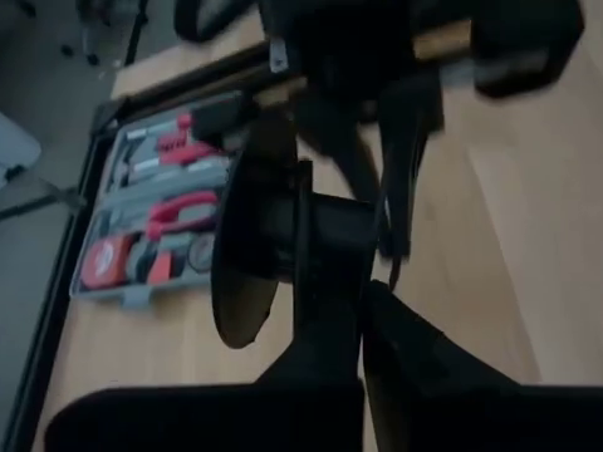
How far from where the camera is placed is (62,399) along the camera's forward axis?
427 millimetres

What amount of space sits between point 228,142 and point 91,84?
2722 millimetres

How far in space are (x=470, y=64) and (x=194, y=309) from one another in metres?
0.336

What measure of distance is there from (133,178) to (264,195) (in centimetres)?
45.0

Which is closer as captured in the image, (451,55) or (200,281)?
(451,55)

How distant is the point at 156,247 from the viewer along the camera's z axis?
45.1 cm

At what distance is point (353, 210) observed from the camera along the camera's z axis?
4.46 inches

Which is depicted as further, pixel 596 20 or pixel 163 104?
pixel 163 104

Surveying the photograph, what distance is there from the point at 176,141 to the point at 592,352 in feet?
1.568

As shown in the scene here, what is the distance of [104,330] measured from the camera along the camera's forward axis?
0.448 m

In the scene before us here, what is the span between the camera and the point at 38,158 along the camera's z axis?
92.00 inches

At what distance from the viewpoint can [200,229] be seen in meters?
0.433

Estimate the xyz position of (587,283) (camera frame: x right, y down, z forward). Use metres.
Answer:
(0.206, 0.041, 0.281)

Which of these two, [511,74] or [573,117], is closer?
[511,74]

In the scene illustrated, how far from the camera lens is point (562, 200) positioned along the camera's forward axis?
1.035ft

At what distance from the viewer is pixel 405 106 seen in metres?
0.176

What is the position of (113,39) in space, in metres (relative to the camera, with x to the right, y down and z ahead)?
(-1.203, -1.196, 2.661)

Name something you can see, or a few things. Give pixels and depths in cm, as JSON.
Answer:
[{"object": "grey tool case", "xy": [150, 239], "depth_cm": 45.7}]
